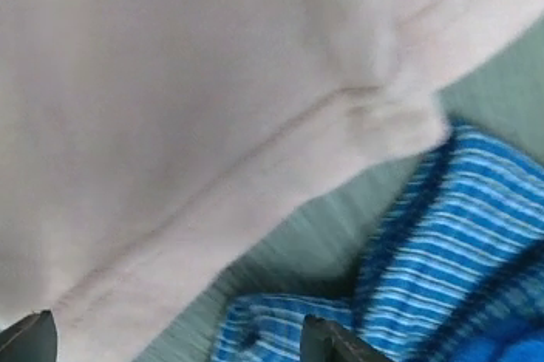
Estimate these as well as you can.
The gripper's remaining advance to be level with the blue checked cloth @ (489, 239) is 5.4 cm.
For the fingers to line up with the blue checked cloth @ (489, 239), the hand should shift 10.4 cm right.
